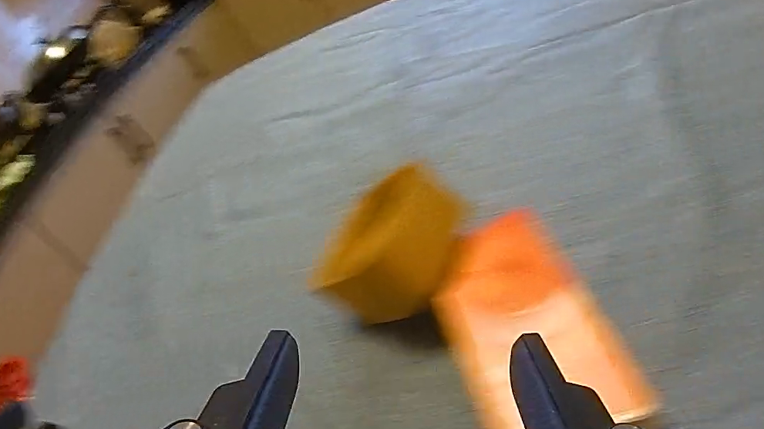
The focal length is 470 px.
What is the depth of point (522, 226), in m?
0.191
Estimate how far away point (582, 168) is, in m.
0.229
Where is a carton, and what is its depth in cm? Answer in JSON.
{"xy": [538, 321], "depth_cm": 15.9}
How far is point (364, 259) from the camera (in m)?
0.181
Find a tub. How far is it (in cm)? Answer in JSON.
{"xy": [392, 244], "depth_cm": 17.5}
